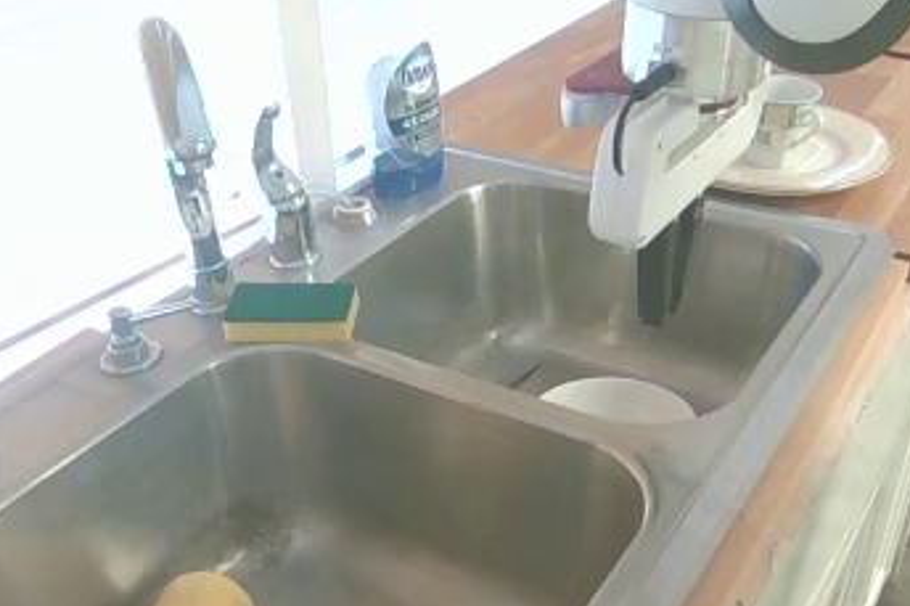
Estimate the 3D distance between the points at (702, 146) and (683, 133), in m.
0.041
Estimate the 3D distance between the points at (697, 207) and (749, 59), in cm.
12.5
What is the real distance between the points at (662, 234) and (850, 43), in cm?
21.2
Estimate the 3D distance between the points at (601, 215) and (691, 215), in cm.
12.2
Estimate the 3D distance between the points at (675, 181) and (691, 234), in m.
0.090
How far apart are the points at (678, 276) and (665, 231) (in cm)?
7.6
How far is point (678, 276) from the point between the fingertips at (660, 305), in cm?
2.5
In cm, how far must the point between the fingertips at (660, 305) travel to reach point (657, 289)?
3.8
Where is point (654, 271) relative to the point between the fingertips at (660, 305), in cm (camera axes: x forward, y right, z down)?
-4.5, -1.1, -2.1
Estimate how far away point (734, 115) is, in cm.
70.5
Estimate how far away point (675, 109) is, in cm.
61.5
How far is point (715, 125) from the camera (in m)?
0.686
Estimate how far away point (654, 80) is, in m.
0.607
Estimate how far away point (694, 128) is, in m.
0.653
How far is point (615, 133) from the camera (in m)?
0.592
